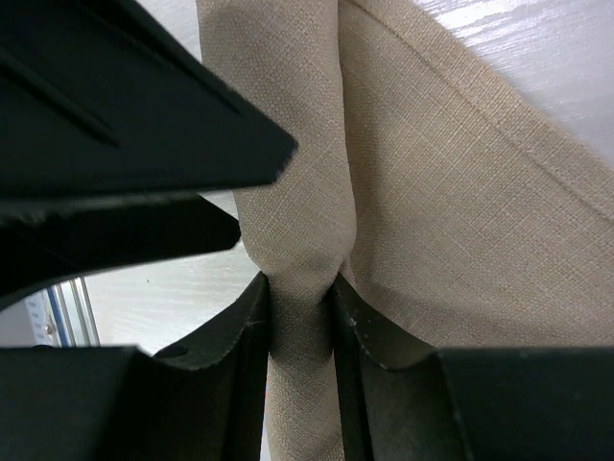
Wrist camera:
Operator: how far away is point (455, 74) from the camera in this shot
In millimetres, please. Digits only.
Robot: 112
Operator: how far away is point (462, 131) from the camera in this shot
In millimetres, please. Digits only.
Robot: 114
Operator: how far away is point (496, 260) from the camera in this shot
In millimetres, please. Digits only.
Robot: 116
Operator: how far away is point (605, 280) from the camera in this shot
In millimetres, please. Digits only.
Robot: 101
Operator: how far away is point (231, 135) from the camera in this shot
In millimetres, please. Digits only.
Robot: 73
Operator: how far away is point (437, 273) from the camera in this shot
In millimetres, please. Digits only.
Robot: 128
